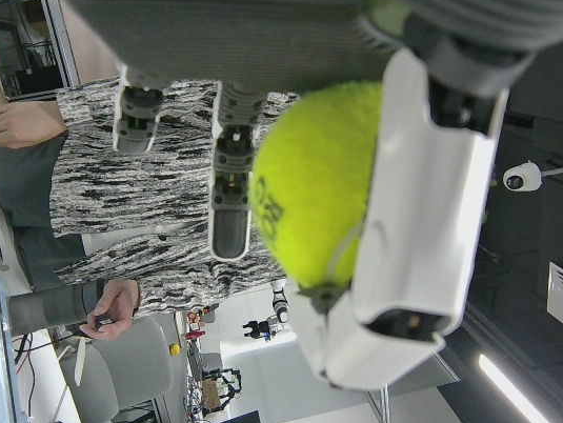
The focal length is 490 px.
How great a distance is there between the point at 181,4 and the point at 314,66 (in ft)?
0.098

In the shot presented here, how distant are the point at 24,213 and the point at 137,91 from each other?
94.4cm

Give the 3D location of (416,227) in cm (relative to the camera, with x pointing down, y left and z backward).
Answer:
(0.2, -2.0, -7.4)

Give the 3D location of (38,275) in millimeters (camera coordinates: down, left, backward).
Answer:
(138, 525, -1030)

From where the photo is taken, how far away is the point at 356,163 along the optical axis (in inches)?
3.88

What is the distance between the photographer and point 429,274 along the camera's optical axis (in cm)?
7.5

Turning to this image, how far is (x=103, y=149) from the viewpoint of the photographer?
0.948 m

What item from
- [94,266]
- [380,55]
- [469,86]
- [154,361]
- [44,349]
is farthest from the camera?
[154,361]

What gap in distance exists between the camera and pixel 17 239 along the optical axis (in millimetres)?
1023

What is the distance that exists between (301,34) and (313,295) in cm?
5.2

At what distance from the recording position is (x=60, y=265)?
1.026 metres

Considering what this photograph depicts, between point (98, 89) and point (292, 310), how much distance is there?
39.17 inches

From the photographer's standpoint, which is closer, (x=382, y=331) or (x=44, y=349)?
(x=382, y=331)

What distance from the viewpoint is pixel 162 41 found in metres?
0.090

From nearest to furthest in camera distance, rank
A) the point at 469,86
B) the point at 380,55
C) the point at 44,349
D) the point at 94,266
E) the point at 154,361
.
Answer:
the point at 469,86 → the point at 380,55 → the point at 94,266 → the point at 44,349 → the point at 154,361

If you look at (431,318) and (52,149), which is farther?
(52,149)

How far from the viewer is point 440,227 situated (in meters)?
0.074

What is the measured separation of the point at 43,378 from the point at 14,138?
0.524m

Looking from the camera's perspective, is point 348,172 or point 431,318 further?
point 348,172

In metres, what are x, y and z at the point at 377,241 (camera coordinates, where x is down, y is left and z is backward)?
(0.005, -0.015, -0.078)

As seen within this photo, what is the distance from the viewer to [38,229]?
1024 millimetres

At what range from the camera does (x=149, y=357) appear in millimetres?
2003
